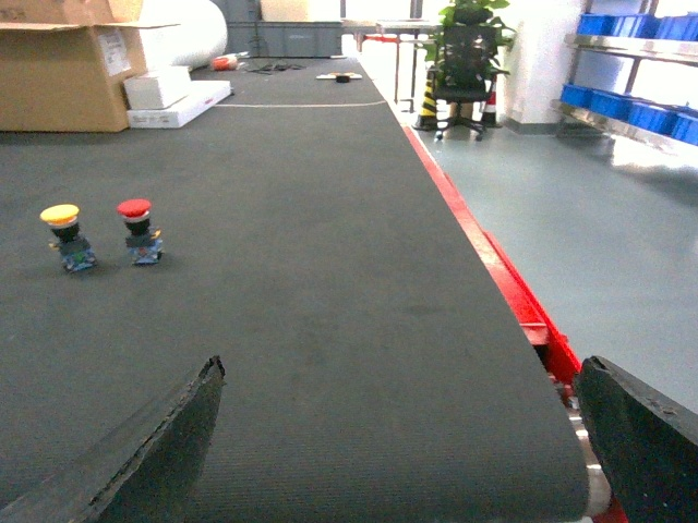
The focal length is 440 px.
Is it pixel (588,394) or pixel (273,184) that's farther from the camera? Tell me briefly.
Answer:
Pixel (273,184) is the farther one.
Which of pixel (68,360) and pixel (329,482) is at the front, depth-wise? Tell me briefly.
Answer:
Pixel (329,482) is closer.
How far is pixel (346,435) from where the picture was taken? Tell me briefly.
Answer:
It's 34.9 centimeters away.
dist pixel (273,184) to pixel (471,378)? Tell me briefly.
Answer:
Around 57.2 centimeters.
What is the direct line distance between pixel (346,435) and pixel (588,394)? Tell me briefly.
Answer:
It comes to 28.1 centimeters.
